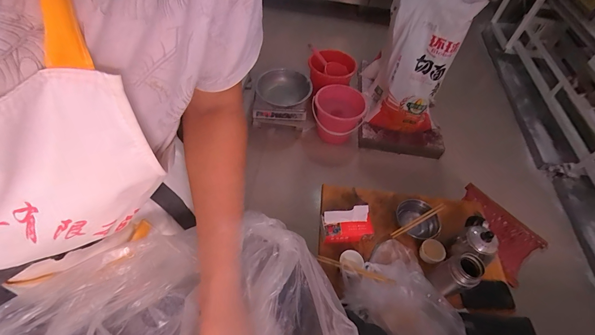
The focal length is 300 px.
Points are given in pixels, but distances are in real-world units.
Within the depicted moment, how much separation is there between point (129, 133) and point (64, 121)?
1.58 inches

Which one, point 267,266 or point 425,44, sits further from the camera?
point 425,44

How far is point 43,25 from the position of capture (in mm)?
166

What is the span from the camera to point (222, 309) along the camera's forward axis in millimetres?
334

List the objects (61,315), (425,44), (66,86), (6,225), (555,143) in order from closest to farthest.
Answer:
(66,86)
(6,225)
(61,315)
(425,44)
(555,143)

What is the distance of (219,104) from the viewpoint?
382 mm

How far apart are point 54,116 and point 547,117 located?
2.42 metres

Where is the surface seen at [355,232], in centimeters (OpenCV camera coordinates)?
(18.4, 20.6, 93.8)

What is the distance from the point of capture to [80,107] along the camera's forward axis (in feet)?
0.66

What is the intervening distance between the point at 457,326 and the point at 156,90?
0.80m

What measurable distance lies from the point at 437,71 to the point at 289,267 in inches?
53.70

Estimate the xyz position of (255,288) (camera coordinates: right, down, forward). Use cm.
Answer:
(-6.3, 18.0, 43.8)

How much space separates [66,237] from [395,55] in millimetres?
1578

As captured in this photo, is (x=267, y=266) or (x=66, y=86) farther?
(x=267, y=266)

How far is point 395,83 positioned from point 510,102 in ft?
4.10

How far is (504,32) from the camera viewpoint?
2.19 m

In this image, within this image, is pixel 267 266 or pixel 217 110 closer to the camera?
pixel 217 110

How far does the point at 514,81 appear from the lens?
2185 mm

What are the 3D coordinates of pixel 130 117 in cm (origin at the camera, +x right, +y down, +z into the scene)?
(-12.3, -3.7, 21.8)

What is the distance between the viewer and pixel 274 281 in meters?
0.43

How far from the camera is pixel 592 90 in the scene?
1713mm

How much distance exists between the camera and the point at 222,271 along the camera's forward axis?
1.142 ft

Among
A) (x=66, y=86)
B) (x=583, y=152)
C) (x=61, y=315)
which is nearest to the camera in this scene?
(x=66, y=86)
